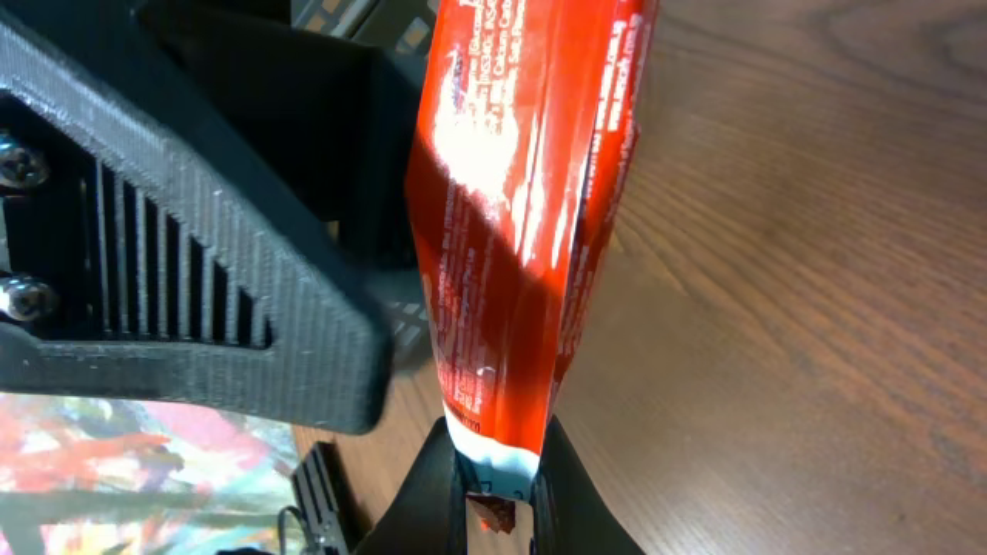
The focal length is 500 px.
Operator: What left-right and up-down translation of the end effector aligns it with the packet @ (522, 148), leaving depth alone? No need to be exact.
Robot: 0 centimetres right; 6 centimetres up
